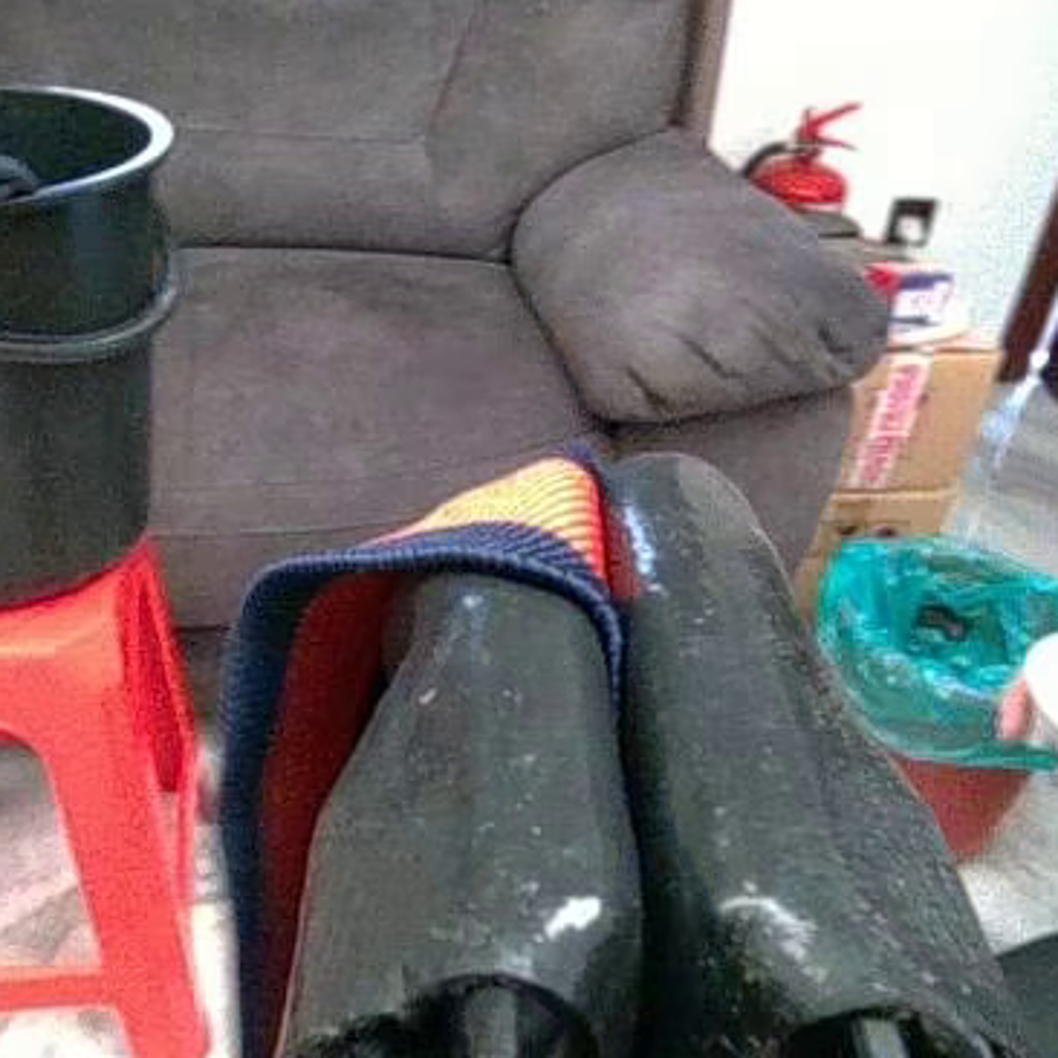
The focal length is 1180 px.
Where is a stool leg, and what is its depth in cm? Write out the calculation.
Location: (99, 779)
Opposite edges: (87, 909), (178, 882)
Span in pixels = √((178 - 87)² + (909 - 882)²) = 95 px
Real span ≈ 6.9 cm
Distance = focal length · real span / span in pixels = 1180 · 6.9 / 95 = 85.7 cm
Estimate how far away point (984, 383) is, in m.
1.345
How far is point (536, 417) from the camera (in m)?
1.095
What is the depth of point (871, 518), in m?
1.402
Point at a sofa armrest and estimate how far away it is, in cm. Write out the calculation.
Location: (686, 299)
Opposite edges: (565, 354), (804, 225)
Span in pixels = √((804 - 565)² + (354 - 225)²) = 272 px
Real span ≈ 26.2 cm
Distance = focal length · real span / span in pixels = 1180 · 26.2 / 272 = 113.7 cm
